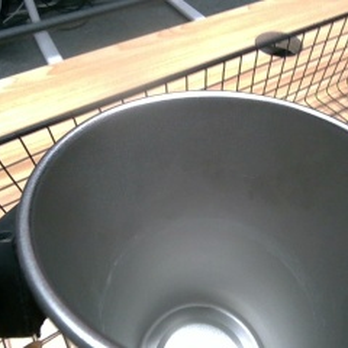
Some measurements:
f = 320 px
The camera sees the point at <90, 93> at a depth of 278 mm.
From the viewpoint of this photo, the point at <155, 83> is 171 mm away.
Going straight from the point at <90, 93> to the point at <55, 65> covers 58 mm.
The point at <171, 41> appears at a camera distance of 327 mm.
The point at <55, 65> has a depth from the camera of 303 mm.
